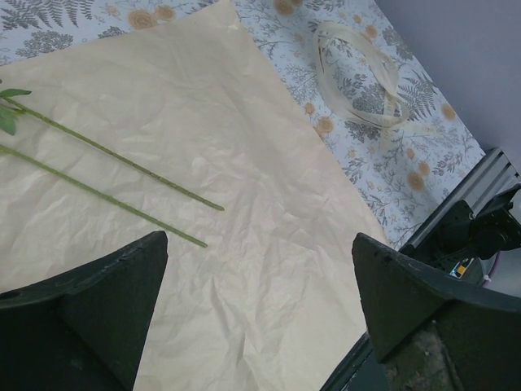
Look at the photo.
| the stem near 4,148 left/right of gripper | Left. |
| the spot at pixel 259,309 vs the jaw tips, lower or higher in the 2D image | Lower. |
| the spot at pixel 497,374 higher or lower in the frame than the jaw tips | Lower. |
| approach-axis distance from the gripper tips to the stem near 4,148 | 7.4 inches. |
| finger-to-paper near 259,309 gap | 11.4 inches. |
